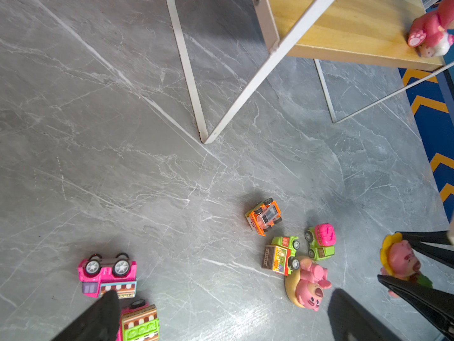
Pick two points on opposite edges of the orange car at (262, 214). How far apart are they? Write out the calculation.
Physical size ~ 3.3 cm
Edges: (256, 205), (272, 226)
Size in pixels = sqrt((272 - 256)**2 + (226 - 205)**2) = 26 px
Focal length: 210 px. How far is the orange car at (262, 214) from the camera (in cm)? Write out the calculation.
Depth = focal length * physical size / size in pixels = 210 * 3.3 / 26 = 26.7 cm
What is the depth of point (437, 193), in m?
0.553
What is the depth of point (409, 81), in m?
0.645
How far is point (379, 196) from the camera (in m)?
0.436
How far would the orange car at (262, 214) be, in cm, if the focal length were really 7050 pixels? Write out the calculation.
Depth = focal length * physical size / size in pixels = 7050 * 3.3 / 26 = 894.8 cm
